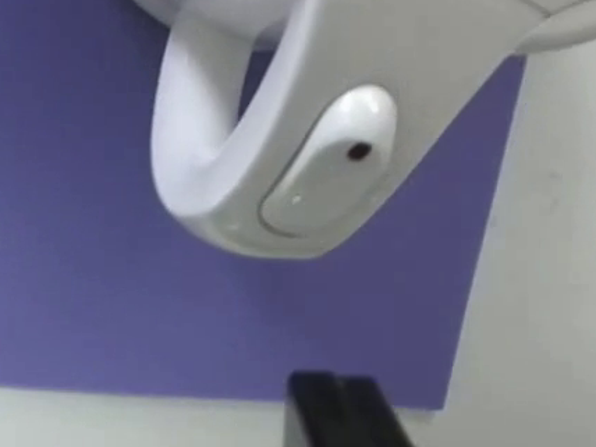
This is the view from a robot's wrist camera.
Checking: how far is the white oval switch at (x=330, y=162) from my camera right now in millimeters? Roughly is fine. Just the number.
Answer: 208
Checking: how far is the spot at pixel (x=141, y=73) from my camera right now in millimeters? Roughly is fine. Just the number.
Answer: 366
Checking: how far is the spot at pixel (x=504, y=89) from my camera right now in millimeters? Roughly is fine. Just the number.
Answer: 417
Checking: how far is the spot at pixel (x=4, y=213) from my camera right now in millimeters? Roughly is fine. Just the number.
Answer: 357
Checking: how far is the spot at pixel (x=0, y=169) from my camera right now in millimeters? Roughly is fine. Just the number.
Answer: 354
